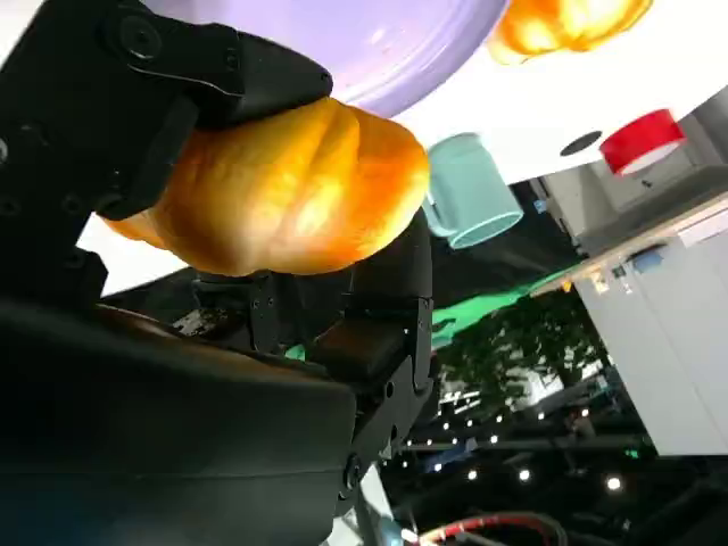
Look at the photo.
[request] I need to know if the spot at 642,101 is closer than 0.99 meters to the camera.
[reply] yep
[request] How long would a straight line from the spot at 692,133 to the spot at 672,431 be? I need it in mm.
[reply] Just about 1597 millimeters.
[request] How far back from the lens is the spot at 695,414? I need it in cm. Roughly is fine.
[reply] Looks like 224 centimeters.
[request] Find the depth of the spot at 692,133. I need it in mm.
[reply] Maybe 1731 millimeters.
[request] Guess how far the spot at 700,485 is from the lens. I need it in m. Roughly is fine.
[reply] That's 2.90 meters.
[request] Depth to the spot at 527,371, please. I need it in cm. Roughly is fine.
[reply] 355 centimeters or so.
